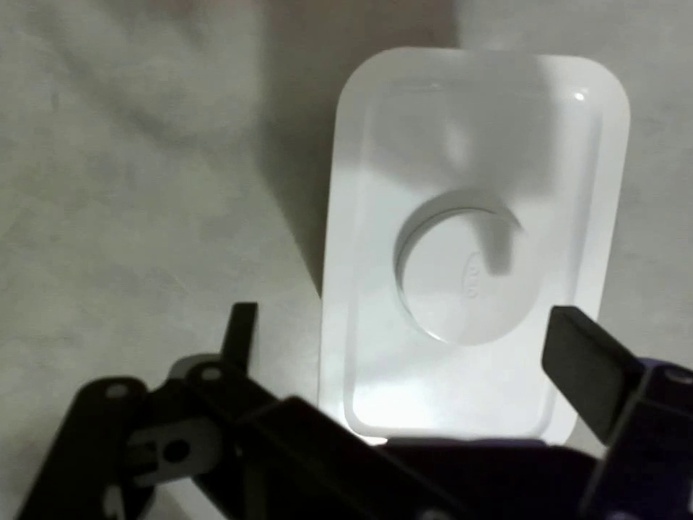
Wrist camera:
[request] Distance of point <46, 33> from the lens?
[reply] 32.9 cm
[request] What's the camera's distance to point <53, 40>?
[reply] 33.0 cm
[request] Kindly provide the distance between point <315, 451> and point <470, 274>.
[reply] 13.0 cm
[request] I'd like to know the distance between point <84, 302> and point <343, 436>.
[reply] 33.6 cm
[request] Are the camera and point <470, 274> separated by more than 30 cm?
[reply] nope
[request] Is the camera closer to point <203, 461> than to point <315, 451>?
[reply] nope
[request] Say the depth of point <343, 436>.
[reply] 8.9 cm
